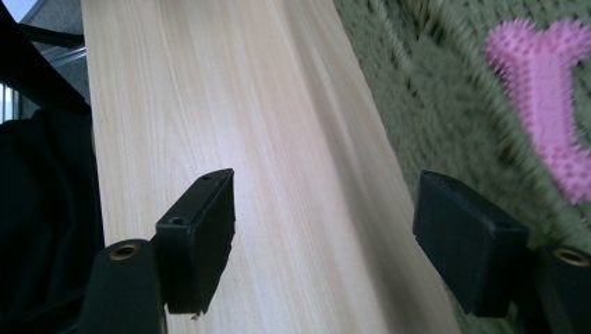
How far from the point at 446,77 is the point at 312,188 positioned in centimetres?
12.2

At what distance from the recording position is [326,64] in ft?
0.800

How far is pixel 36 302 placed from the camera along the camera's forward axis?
0.896ft

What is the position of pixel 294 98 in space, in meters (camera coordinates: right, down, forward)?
(0.000, -0.055, 0.241)

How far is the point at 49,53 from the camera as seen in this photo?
1270mm

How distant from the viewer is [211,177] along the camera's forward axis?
94 millimetres

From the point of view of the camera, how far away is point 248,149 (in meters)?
0.235

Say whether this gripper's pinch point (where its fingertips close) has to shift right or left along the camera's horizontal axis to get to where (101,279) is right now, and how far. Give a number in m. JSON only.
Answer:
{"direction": "left", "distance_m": 0.046}

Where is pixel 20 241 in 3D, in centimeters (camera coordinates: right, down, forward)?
(-25.5, 7.0, 27.9)

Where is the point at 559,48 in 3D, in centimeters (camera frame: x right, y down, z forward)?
(16.0, -7.2, 18.2)

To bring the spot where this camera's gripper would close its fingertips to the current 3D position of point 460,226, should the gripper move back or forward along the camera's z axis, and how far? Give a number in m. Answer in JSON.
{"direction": "back", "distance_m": 0.037}

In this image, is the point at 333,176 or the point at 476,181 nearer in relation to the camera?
the point at 476,181

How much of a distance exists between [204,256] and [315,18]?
0.790 ft

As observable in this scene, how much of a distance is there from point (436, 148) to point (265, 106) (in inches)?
5.61

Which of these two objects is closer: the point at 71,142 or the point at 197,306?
the point at 197,306

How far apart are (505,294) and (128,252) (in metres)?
0.085

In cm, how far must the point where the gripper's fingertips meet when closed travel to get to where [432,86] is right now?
6.7

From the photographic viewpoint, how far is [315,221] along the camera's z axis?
210 millimetres

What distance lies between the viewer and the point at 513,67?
190 mm

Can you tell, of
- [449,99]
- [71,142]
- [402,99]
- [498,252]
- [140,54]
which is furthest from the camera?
[71,142]

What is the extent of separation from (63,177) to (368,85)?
1.079 ft

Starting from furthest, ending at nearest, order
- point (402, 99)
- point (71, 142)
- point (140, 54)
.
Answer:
point (71, 142), point (140, 54), point (402, 99)

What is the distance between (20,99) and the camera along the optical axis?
1.176 metres

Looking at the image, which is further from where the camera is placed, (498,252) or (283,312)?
(283,312)

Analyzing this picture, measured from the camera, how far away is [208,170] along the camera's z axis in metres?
0.236

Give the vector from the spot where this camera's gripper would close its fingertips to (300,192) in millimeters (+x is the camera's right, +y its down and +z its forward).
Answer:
(-5, 12, 106)

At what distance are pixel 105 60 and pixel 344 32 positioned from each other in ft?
0.740
